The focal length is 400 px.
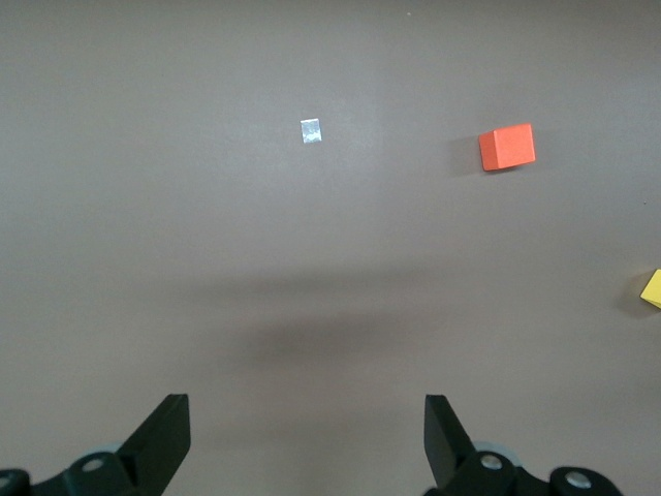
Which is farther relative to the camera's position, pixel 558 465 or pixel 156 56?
pixel 558 465

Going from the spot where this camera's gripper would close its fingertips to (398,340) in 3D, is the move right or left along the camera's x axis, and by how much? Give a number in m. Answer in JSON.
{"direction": "right", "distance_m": 0.104}

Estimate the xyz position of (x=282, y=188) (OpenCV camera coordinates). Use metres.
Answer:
(-0.070, -0.087, 0.545)

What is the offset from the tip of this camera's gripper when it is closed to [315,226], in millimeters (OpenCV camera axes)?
(-15, -98, 390)

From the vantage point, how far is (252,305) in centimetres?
56.5

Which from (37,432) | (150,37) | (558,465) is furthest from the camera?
(558,465)

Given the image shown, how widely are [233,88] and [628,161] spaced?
55.7 centimetres

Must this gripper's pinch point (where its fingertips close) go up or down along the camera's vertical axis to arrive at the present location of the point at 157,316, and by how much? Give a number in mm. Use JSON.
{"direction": "down", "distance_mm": 28}

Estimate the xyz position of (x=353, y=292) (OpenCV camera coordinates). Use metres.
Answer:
(0.028, 0.057, 0.570)

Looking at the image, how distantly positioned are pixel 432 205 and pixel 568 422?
15.86 inches

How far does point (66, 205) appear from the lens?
0.54m

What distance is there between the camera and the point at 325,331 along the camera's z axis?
1.889 feet

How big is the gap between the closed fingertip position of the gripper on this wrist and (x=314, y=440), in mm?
487

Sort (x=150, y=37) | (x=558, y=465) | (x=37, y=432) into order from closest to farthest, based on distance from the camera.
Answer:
(x=150, y=37) → (x=37, y=432) → (x=558, y=465)

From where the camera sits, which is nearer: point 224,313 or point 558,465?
point 224,313

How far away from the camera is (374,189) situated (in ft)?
1.81

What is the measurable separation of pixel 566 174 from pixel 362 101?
306 millimetres

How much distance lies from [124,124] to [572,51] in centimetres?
60.9

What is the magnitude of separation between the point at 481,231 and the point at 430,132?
6.18 inches

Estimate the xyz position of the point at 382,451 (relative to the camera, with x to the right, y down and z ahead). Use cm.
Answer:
(7.4, 30.2, 60.6)

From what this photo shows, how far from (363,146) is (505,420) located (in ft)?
1.52

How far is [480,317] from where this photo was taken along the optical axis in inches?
22.99

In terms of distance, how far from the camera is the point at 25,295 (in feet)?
1.80

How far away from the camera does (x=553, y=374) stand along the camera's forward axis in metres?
0.60

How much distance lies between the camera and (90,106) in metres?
0.52

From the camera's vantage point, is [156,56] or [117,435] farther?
[117,435]

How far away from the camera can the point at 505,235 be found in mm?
569
